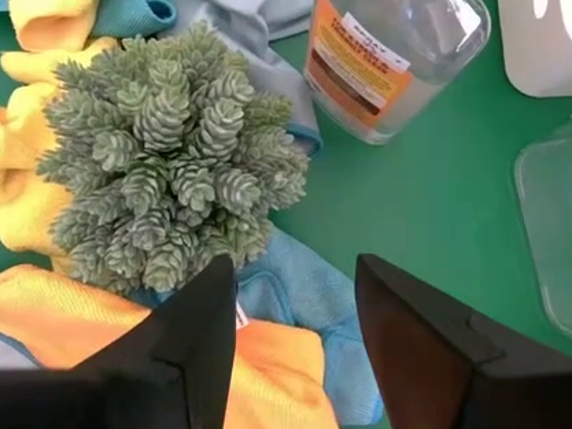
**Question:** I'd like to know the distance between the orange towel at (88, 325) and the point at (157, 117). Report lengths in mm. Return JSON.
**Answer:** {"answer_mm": 113}

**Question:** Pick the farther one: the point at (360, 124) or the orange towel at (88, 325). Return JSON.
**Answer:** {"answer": "point at (360, 124)"}

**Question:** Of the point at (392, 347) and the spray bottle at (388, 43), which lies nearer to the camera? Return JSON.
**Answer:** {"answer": "point at (392, 347)"}

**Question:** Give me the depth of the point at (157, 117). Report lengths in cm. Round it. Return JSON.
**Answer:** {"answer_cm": 19}

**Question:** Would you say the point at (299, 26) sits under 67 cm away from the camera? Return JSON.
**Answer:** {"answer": true}

